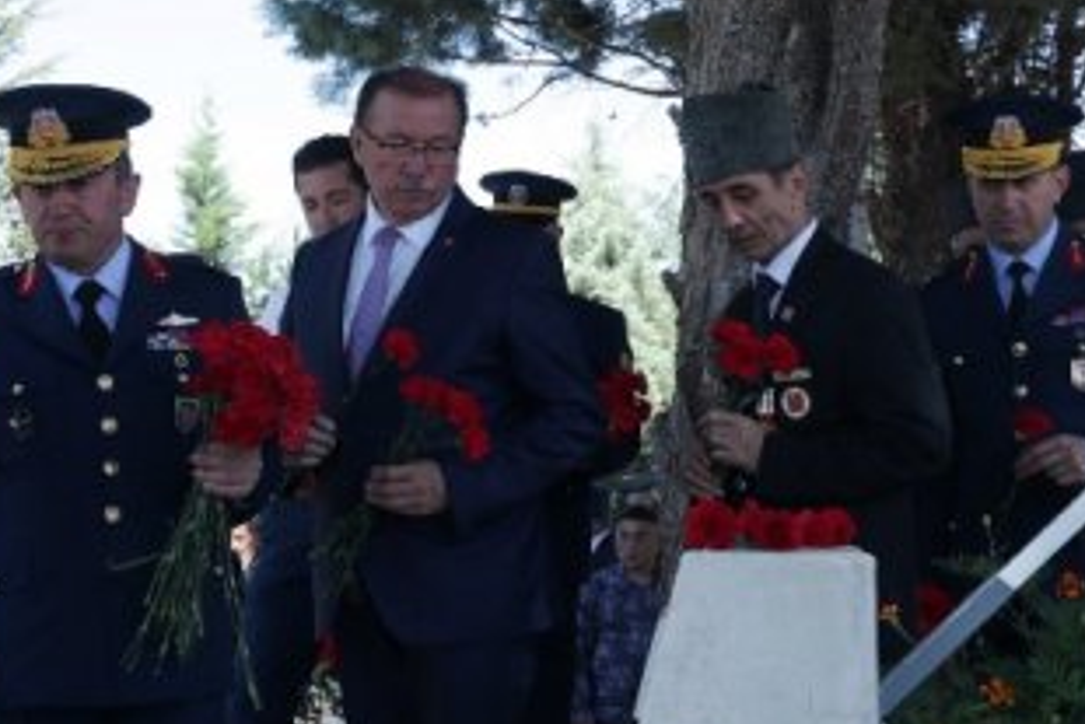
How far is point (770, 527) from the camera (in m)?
4.426
